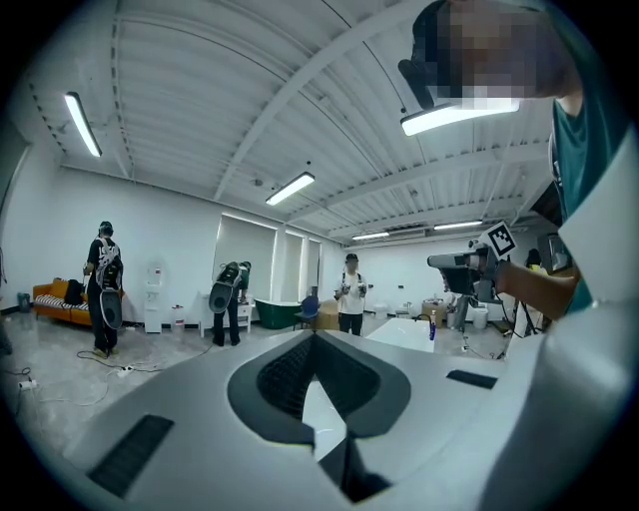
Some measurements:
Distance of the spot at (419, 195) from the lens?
about 251cm
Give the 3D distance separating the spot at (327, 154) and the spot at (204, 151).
about 179cm
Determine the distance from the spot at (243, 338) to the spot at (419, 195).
about 432cm
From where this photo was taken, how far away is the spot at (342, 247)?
about 595cm
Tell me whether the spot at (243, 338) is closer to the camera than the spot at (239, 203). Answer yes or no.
yes
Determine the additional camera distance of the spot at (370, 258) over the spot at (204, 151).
about 373cm
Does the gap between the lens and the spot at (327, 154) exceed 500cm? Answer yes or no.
no
